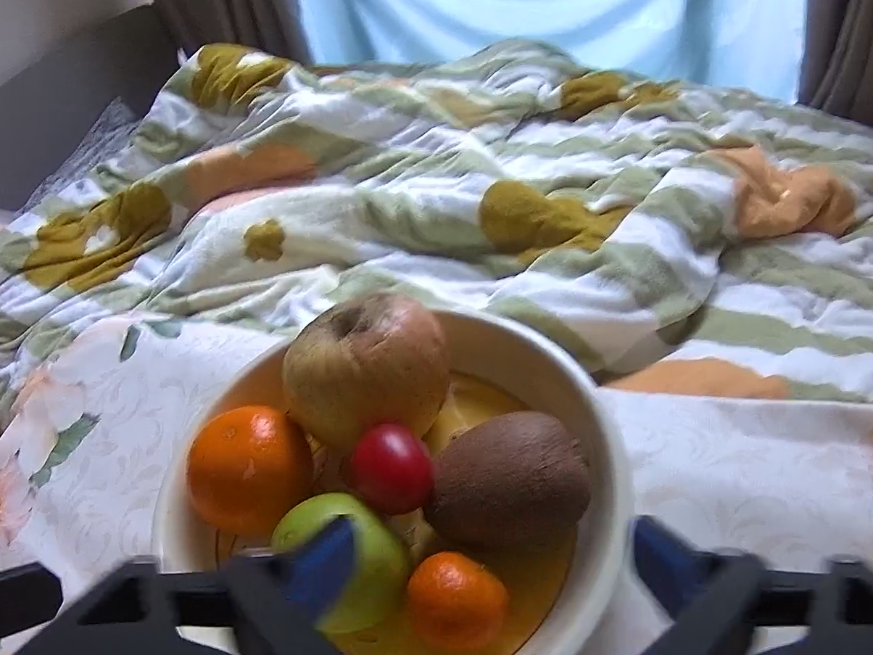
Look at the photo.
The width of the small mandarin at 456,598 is 36 mm.
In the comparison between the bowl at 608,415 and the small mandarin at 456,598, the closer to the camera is the small mandarin.
